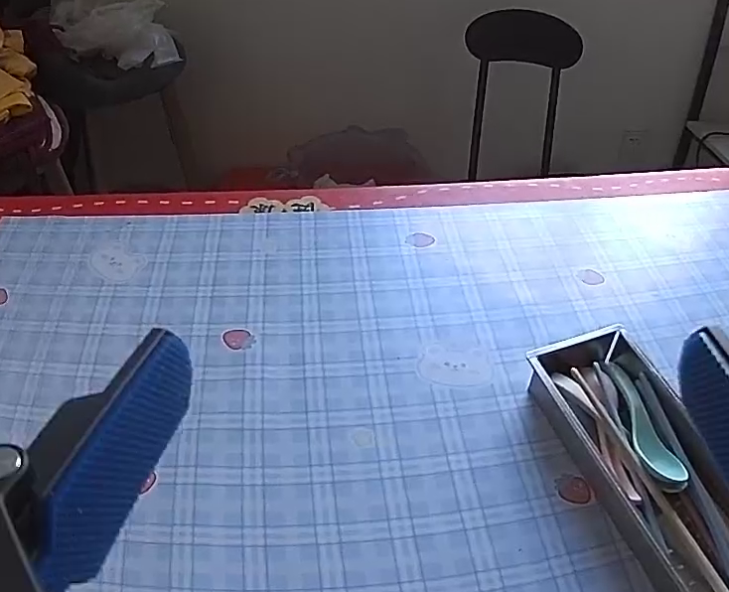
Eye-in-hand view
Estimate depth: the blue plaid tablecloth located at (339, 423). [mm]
It's roughly 483mm from the lens.
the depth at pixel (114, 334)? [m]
0.537m or so.
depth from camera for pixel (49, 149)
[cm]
84.6cm, roughly.
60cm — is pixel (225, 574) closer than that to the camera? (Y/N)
Y
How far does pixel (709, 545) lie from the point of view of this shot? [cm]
38.2cm or so.
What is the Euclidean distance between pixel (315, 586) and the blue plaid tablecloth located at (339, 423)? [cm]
Around 14.0cm, point to point.
